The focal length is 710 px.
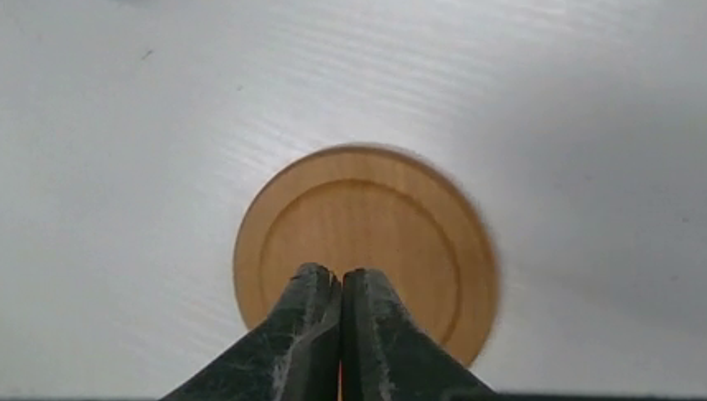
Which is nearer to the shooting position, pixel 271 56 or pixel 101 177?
pixel 271 56

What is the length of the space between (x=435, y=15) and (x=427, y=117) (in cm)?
3.2

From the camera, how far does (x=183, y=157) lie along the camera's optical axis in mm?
251

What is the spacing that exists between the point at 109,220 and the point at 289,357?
0.190m

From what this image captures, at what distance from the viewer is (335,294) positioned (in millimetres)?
142

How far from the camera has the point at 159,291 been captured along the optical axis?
26.4 cm

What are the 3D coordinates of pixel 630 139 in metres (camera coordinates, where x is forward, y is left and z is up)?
(0.211, -0.082, 0.018)

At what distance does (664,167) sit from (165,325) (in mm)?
182

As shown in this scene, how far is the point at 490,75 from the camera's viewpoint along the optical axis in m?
0.218

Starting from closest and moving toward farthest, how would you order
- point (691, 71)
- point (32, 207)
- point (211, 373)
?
point (211, 373), point (691, 71), point (32, 207)

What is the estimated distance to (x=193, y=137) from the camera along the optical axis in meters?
0.248

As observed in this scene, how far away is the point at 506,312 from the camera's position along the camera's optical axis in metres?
0.231

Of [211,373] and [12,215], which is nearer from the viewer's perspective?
[211,373]

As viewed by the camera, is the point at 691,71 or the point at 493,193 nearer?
the point at 691,71

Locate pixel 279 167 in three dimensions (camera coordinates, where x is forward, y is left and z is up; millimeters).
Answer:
(242, 25, 11)

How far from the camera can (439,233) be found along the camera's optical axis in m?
0.227

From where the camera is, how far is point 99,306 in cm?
27.3

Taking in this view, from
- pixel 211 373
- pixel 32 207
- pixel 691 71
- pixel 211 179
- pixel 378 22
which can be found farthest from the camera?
pixel 32 207

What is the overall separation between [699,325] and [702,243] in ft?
0.086

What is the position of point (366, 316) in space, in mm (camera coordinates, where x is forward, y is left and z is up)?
(109, -2, -18)

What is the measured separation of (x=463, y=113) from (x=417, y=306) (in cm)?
6.4

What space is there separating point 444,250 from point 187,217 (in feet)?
0.306

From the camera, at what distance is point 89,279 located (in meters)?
0.272
